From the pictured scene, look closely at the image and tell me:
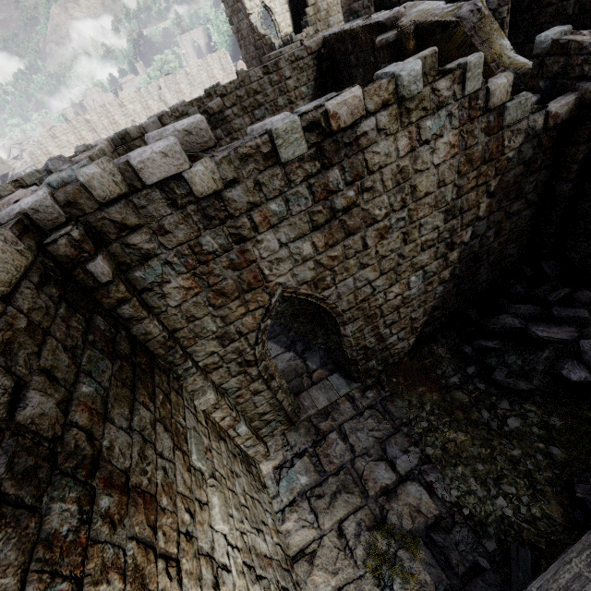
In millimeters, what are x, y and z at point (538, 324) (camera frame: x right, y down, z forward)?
(5487, 656, 6664)

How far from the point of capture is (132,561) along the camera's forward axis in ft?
7.91

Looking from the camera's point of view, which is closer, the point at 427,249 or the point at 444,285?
the point at 427,249

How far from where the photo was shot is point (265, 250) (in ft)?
15.6

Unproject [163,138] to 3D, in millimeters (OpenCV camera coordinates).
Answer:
(-1573, -1870, 3531)

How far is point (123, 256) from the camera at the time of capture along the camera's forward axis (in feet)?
13.2

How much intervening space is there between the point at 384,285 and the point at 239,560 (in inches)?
205

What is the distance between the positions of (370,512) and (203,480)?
12.5 ft

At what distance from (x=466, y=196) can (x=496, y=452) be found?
205 inches

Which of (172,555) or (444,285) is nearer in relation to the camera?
(172,555)

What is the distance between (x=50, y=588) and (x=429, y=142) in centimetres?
646

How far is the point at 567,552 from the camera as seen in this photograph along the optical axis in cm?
443

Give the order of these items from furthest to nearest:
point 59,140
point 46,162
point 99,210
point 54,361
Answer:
point 59,140, point 46,162, point 99,210, point 54,361

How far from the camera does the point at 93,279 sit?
373 centimetres

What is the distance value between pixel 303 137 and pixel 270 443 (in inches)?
277

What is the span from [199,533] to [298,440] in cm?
420

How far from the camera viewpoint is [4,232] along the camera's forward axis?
281cm

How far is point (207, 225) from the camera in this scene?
419 centimetres

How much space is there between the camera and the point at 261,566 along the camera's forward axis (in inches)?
181

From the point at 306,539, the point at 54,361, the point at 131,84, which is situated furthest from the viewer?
the point at 131,84

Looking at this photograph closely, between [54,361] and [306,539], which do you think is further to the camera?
[306,539]

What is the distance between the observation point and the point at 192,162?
3.74 meters

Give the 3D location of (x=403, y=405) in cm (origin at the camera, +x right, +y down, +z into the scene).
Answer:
(266, 273, 731)
